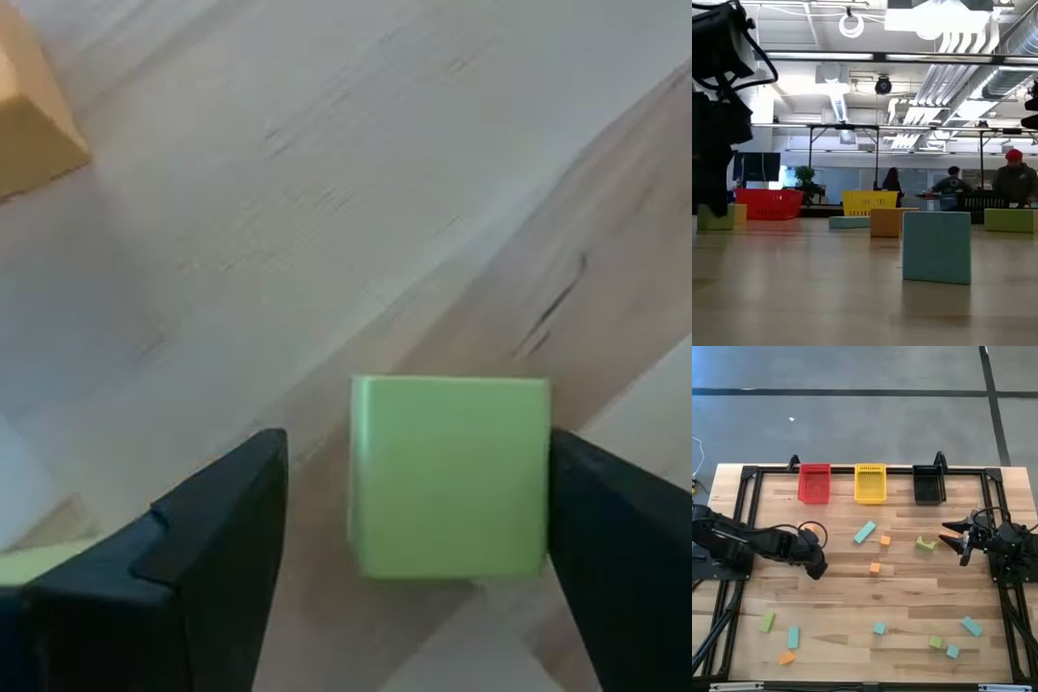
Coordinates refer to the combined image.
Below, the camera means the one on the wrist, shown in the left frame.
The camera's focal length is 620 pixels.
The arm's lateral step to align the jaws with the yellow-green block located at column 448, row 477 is 0.3 cm right.
